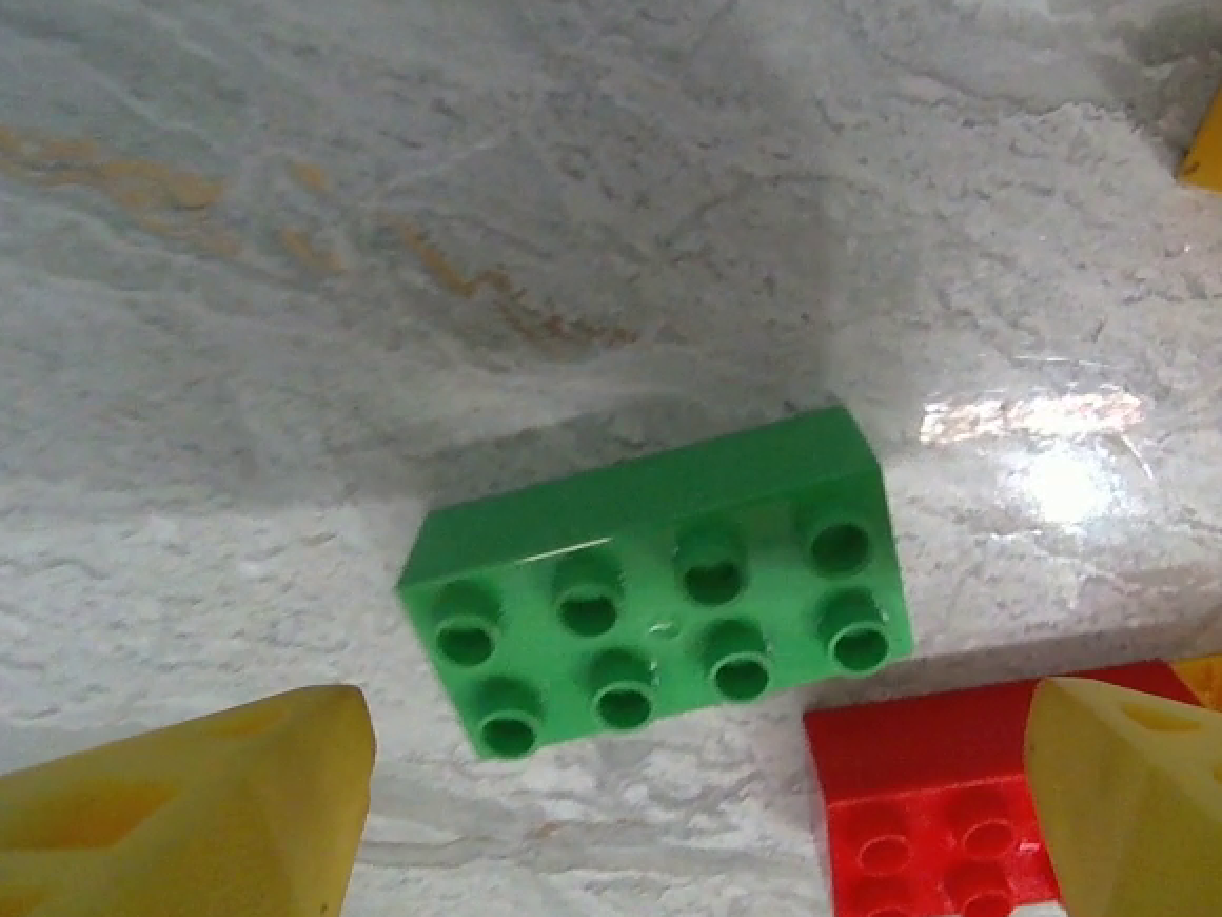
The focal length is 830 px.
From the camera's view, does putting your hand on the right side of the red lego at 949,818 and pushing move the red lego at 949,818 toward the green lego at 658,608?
yes
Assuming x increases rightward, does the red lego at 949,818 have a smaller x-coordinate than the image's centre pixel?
no
